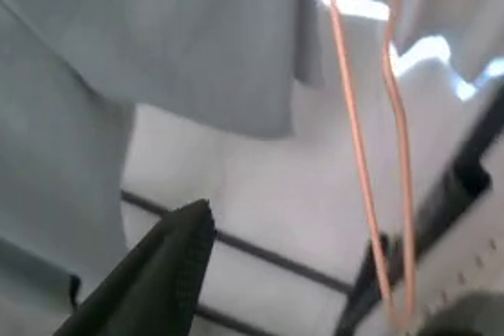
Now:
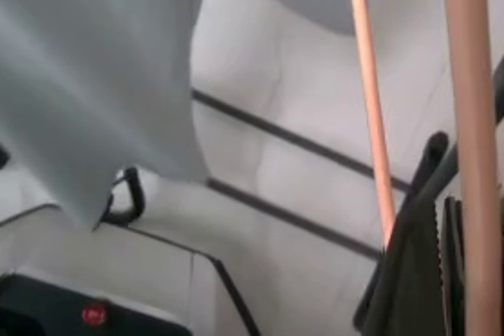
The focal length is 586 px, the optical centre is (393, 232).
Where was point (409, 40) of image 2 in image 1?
[350, 144]
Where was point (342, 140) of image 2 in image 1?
[284, 242]
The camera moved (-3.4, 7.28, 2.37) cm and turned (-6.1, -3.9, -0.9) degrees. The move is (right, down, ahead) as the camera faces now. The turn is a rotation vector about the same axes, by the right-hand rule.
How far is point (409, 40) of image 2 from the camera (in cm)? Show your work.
In image 1: (350, 144)
Lens distortion: small
Corrected for the turn = (350, 144) rotated by (6.1, 3.9, 0.9) degrees = (391, 79)
Disparity in y = 79 - 40 = 39 px
Pixels from centre = 79 - 232 = -153 px
Depth = (focal length * move down - pixels from centre * move ahead) / disparity = (586 * 7.28 - (-153) * 2.37) / 39 = (4266.08 - (-362.61)) / 39 = 4628.69 / 39 = 118.7 cm
